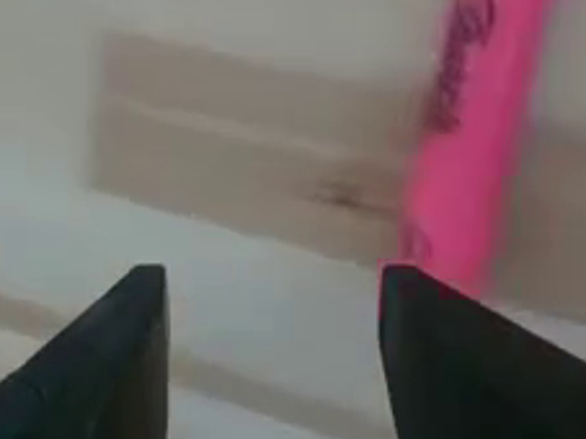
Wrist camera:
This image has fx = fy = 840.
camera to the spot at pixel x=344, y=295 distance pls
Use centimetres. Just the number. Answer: 17.9
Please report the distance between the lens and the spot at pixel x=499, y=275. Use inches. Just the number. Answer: 6.7
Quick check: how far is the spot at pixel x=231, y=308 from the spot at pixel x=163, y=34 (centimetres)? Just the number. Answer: 6.1
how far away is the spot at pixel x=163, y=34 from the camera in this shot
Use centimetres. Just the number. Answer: 16.7
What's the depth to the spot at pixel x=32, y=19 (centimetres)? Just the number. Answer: 17.2
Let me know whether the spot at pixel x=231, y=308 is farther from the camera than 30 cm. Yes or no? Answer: no
